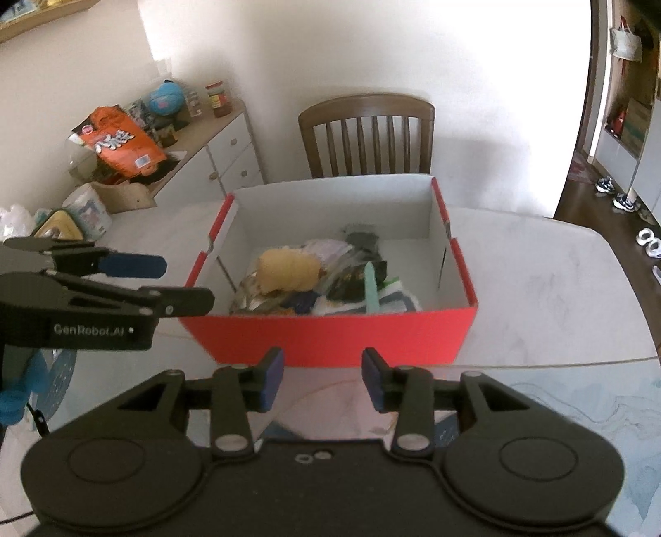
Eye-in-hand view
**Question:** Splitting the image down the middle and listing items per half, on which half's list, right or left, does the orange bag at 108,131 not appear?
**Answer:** right

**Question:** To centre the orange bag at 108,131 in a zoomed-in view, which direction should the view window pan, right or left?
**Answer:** left

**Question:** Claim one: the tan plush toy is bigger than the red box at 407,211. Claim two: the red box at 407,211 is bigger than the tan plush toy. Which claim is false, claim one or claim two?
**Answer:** claim one

